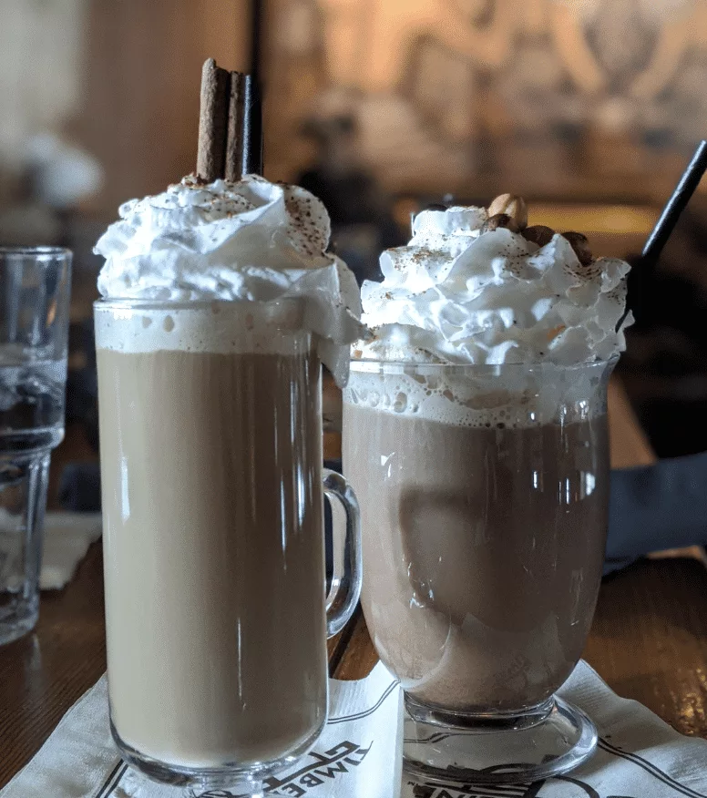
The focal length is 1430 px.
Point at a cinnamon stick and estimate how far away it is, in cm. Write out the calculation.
Pixel: (213, 121)
Edge pixels: (210, 181), (215, 61)
Span in pixels = √((215 - 210)² + (181 - 61)²) = 120 px
True span ≈ 3.4 cm
Distance from the camera = focal length × true span / span in pixels = 1430 × 3.4 / 120 = 40.5 cm
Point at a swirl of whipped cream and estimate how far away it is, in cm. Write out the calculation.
Pixel: (489, 297)
Edge pixels: (361, 291), (623, 305)
Span in pixels = √((623 - 361)² + (305 - 291)²) = 262 px
True span ≈ 8.0 cm
Distance from the camera = focal length × true span / span in pixels = 1430 × 8.0 / 262 = 43.7 cm
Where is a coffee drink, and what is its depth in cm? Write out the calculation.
Pixel: (218, 477)
Edge pixels: (218, 787), (222, 181)
Span in pixels = √((222 - 218)² + (787 - 181)²) = 606 px
True span ≈ 16.4 cm
Distance from the camera = focal length × true span / span in pixels = 1430 × 16.4 / 606 = 38.7 cm
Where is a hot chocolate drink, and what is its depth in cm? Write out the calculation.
Pixel: (484, 482)
Edge pixels: (484, 778), (502, 195)
Span in pixels = √((502 - 484)² + (778 - 195)²) = 583 px
True span ≈ 17.8 cm
Distance from the camera = focal length × true span / span in pixels = 1430 × 17.8 / 583 = 43.7 cm
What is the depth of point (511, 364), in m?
0.426
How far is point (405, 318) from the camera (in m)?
0.442
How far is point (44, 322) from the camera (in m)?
0.564
